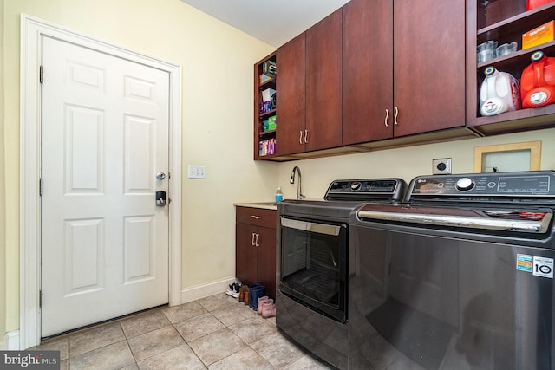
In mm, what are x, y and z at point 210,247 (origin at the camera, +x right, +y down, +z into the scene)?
(-652, 606, 2365)

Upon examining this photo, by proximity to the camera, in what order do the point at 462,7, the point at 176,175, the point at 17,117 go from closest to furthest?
the point at 462,7, the point at 17,117, the point at 176,175

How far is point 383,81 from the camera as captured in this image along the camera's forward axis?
1581 millimetres

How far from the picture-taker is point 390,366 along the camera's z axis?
3.56 feet

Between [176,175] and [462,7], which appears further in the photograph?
[176,175]

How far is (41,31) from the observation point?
5.20 feet

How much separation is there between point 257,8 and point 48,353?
9.72 ft

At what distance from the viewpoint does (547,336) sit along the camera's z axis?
2.41 feet

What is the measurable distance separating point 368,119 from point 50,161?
2170mm

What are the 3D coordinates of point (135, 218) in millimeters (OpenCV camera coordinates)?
(-1146, 273, 1971)

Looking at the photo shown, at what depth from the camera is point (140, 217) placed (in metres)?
1.99

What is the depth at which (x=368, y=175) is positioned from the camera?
2066mm

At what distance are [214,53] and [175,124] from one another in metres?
0.86

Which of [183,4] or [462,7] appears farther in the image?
[183,4]

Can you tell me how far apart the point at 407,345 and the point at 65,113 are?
2423 millimetres

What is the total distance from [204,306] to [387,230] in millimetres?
1742

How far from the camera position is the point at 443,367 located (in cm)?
93

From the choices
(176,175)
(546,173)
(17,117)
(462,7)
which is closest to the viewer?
(546,173)

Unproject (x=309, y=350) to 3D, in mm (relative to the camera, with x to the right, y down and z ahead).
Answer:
(191, 998, 1469)

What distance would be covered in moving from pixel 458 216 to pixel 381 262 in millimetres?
381

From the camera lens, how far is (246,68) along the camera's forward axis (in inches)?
104

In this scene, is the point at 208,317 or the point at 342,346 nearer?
the point at 342,346

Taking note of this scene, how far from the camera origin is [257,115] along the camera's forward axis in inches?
106
